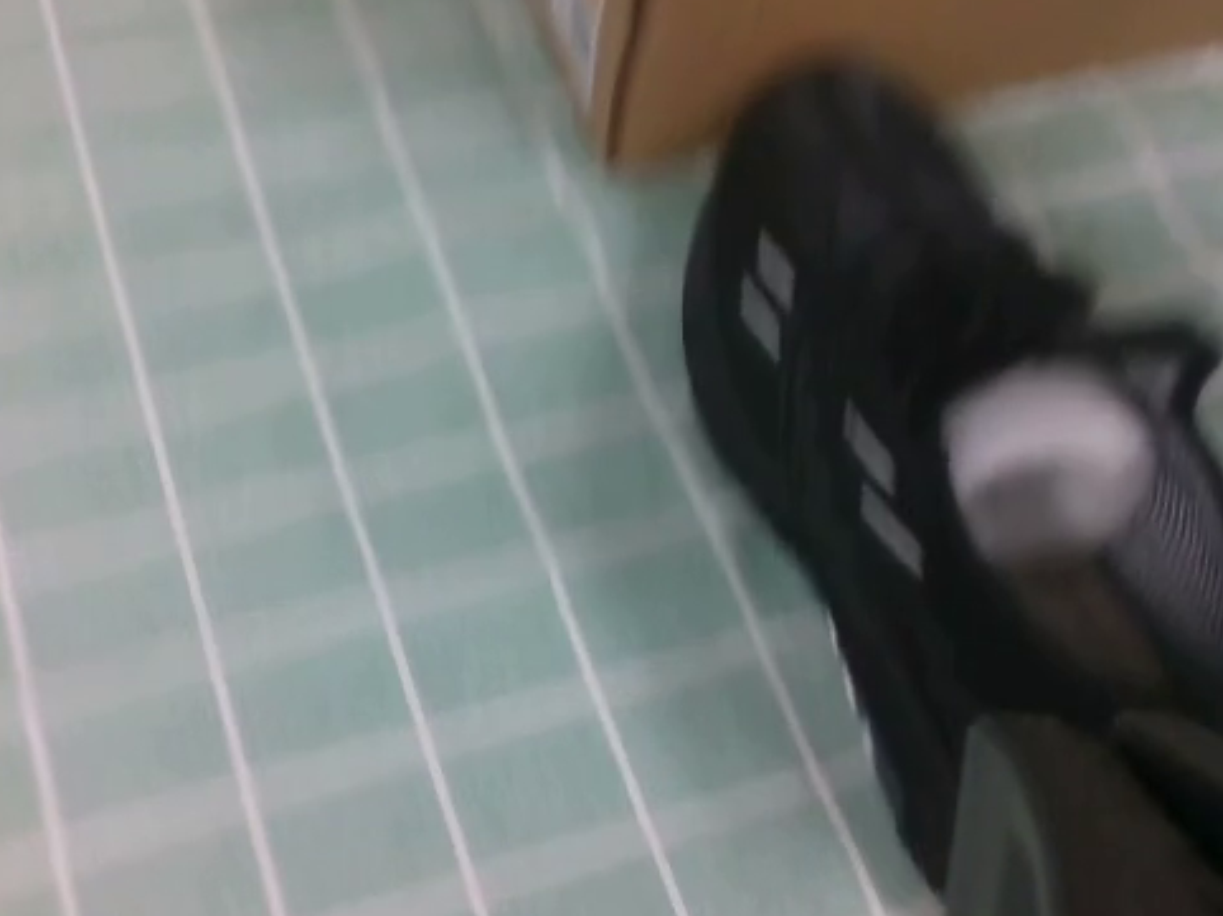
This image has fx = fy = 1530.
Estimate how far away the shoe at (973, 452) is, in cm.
38.4
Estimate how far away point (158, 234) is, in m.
0.473
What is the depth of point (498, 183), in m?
0.489
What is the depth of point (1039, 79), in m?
0.516
